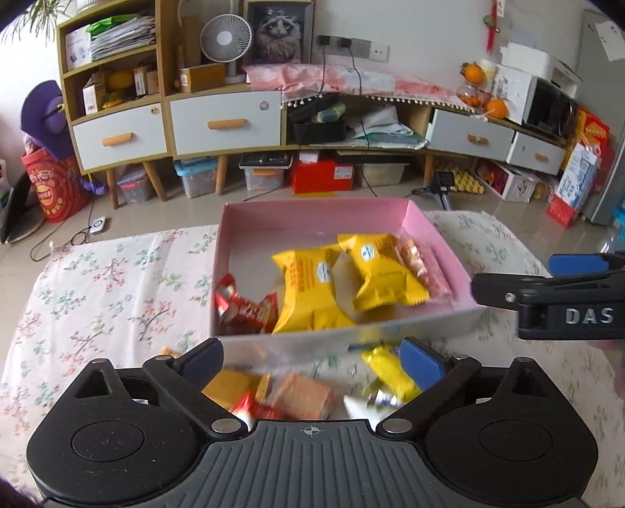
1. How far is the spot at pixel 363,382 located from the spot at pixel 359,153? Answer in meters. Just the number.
0.932
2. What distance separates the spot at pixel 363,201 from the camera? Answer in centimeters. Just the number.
36.7
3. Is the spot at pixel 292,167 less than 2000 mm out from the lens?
Yes.
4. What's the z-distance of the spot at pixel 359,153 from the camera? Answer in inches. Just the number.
39.2
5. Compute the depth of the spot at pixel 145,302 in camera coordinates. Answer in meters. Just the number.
0.280
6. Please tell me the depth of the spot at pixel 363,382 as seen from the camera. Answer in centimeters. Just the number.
23.2
